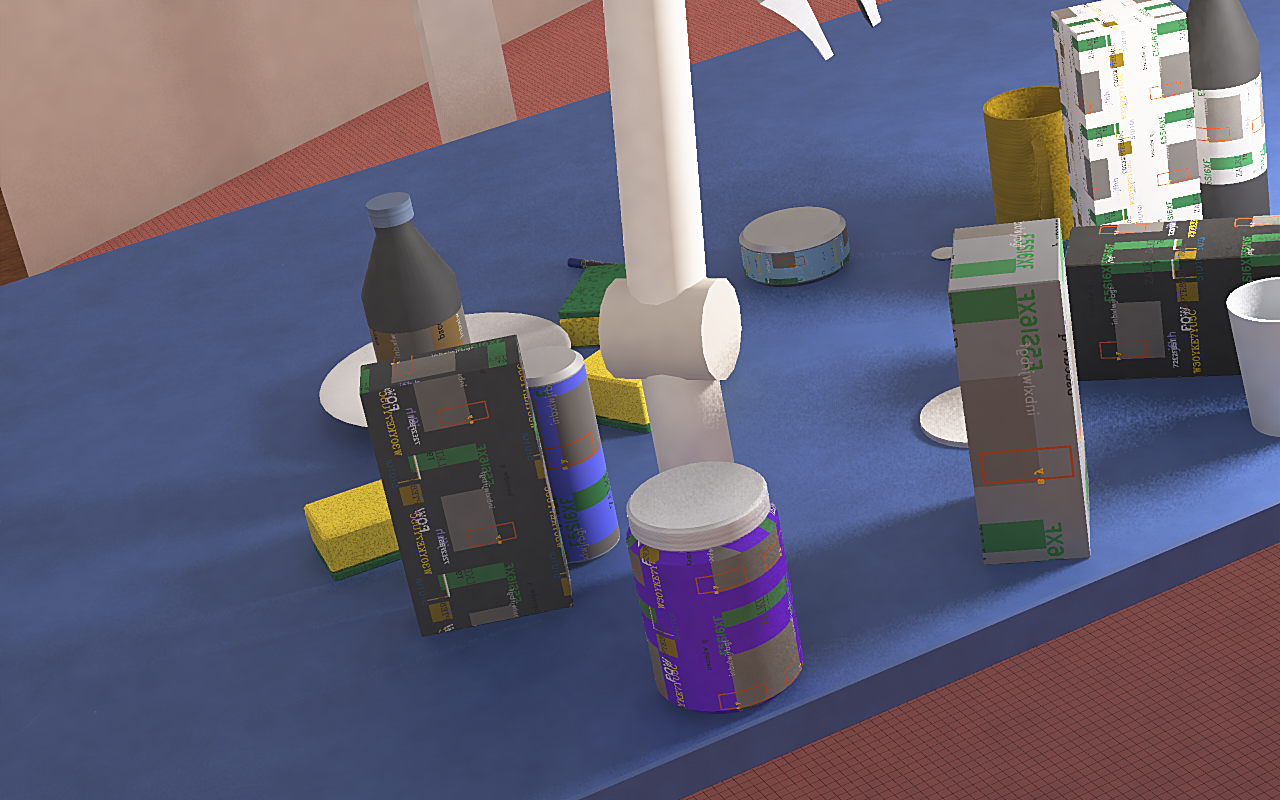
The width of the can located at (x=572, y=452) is 0.04 metres.
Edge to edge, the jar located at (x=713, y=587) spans 0.08 metres.
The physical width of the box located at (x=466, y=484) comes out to 0.10 metres.
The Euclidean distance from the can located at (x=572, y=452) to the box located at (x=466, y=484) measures 0.08 metres.
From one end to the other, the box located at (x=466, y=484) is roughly 0.18 metres.
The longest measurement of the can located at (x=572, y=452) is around 0.14 metres.
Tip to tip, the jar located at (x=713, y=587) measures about 0.14 metres.
